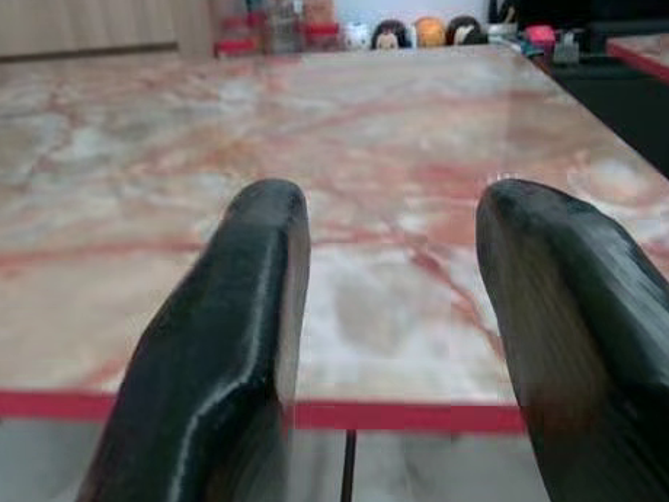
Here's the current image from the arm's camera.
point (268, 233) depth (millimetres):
74
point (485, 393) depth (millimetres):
245
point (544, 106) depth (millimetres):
626
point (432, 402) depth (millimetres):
242
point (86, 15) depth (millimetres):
1265
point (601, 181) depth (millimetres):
436
